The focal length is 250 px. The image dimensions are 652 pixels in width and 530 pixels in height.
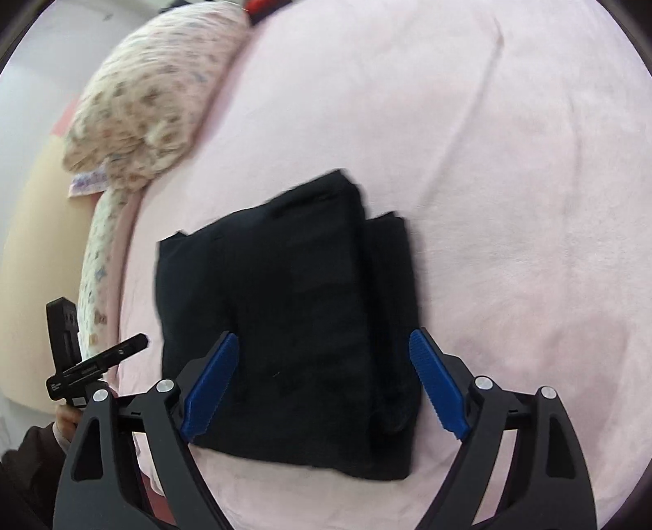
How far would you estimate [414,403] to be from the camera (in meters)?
0.126

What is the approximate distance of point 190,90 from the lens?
15.00 inches

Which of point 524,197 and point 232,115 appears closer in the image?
point 524,197

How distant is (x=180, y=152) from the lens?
0.452 meters

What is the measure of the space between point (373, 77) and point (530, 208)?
212 millimetres

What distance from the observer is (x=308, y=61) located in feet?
1.005

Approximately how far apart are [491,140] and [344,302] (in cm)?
16.1

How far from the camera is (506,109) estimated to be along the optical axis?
139 mm

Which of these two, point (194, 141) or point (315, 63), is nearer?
point (315, 63)

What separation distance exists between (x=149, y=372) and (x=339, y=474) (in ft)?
1.231

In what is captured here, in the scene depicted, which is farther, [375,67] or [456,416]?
[375,67]

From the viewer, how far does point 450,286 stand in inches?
5.71

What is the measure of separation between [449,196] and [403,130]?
75 mm

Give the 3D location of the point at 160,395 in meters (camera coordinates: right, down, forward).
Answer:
(-0.054, 0.043, 0.061)

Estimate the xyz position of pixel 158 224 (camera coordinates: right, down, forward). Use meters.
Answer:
(-0.348, -0.085, 0.441)

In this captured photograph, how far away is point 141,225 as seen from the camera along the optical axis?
1.738 feet

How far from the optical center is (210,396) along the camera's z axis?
7.8cm
